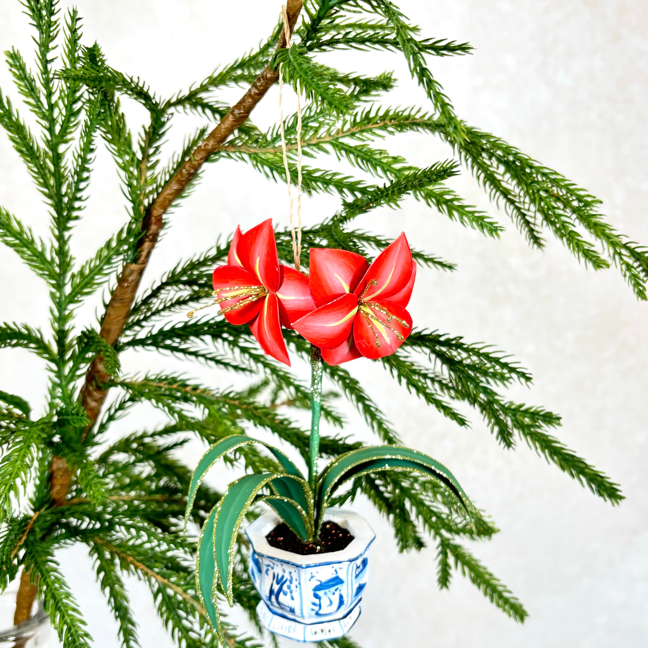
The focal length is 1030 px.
The distance separating the potted amaryllis ornament at x=299, y=502 and the point at x=309, y=533 is roughly 1.4 cm.
The needled frond at x=378, y=39 appears at a camera distance of 32.5 cm.
In this image, the depth of the octagonal planter is roughly 32.9 cm.
Going straight from the octagonal planter at x=310, y=581 to the needled frond at x=378, y=39 covers 17.4 cm.
Compared with the point at x=309, y=533, the point at x=170, y=468 is farther from the lens by 8.7 cm.
Seen from the camera, the potted amaryllis ornament at x=299, y=502 lies at a depth of 33.1 cm.
